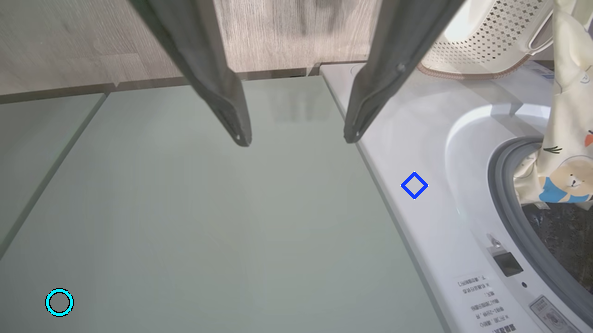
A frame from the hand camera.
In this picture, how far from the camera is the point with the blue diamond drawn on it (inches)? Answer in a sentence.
The point with the blue diamond drawn on it has a depth from the camera of 10.8 inches.
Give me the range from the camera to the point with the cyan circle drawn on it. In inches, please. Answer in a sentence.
The point with the cyan circle drawn on it has a depth from the camera of 7.4 inches.
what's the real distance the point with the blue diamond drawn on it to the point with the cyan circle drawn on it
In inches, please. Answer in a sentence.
Taking depth into account, the point with the blue diamond drawn on it and the point with the cyan circle drawn on it are 15.0 inches apart.
